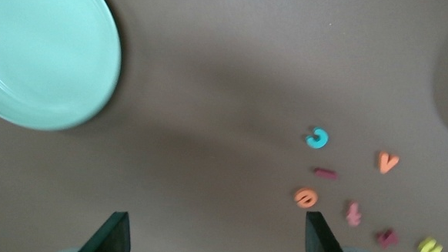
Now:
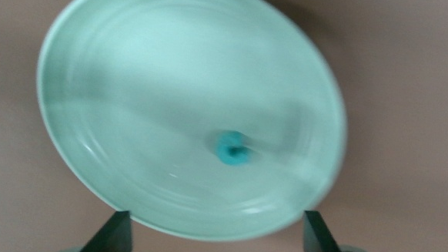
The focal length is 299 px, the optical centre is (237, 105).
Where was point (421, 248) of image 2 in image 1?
[183, 159]
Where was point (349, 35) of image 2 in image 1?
[132, 8]
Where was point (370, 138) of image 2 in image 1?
[147, 72]
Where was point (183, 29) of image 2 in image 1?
out of view
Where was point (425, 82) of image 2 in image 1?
[171, 40]
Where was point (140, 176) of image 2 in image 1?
[2, 82]
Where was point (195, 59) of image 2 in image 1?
[50, 7]
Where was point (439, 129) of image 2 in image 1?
[182, 70]
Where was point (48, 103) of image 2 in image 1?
out of view
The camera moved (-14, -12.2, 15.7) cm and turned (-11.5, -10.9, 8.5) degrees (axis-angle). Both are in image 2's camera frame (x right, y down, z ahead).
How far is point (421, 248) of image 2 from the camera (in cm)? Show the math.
Match in image 1: (183, 159)
Lens distortion: small
With the camera's turn undone = (183, 159) rotated by (11.5, 10.9, -8.5) degrees = (245, 101)
Parallax in x = 245 − 421 = -176 px
Pixels from centre = 245 − 237 = 8 px
Depth = (focal length × move right − pixels from centre × move ahead) / parallax = (299 × (-14) − 8 × 15.7) / (-176) = (-4186 − 125.6) / (-176) = -4311.6 / (-176) = 24.5 cm
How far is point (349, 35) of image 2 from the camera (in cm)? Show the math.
Match in image 1: (132, 8)
Lens distortion: small
With the camera's turn undone = (132, 8) rotated by (11.5, 10.9, -8.5) degrees = (169, -43)
Parallax in x = 169 − 349 = -180 px
Pixels from centre = 169 − 237 = -68 px
Depth = (focal length × move right − pixels from centre × move ahead) / parallax = (299 × (-14) − (-68) × 15.7) / (-180) = (-4186 − (-1067.6)) / (-180) = -3118.4 / (-180) = 17.3 cm
